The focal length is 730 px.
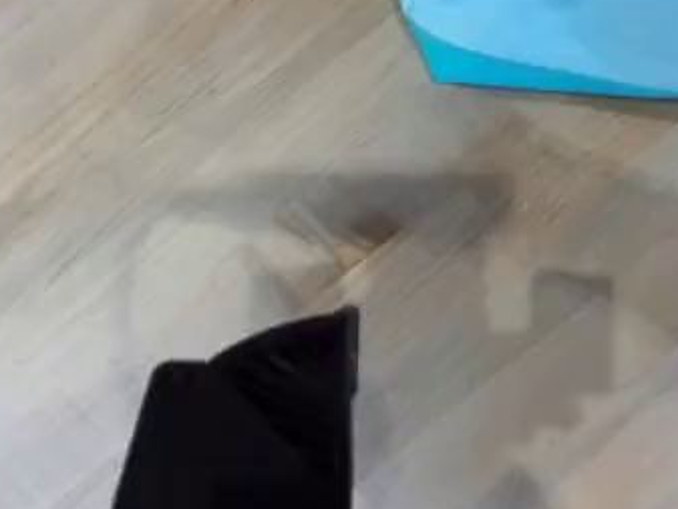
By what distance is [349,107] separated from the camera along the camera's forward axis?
0.389 metres

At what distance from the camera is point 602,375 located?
383 millimetres

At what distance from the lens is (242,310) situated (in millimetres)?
384

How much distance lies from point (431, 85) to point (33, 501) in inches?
11.82

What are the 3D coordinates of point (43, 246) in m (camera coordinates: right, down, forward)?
(-0.153, -0.004, 0.385)

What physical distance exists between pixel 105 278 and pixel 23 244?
1.80 inches

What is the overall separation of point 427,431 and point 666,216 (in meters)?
0.171

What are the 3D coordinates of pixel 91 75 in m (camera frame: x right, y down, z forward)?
(-0.128, -0.092, 0.389)

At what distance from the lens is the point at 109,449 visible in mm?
380

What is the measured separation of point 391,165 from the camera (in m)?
0.388

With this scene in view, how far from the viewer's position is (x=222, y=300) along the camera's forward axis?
1.259ft

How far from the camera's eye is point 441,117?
389 millimetres

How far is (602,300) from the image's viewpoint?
38.5 cm

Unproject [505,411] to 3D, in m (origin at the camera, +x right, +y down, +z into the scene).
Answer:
(0.088, 0.083, 0.382)

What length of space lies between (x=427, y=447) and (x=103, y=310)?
0.602 feet

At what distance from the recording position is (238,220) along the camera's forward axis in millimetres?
386

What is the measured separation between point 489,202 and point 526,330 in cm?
7.1

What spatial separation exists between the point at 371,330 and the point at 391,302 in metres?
0.018
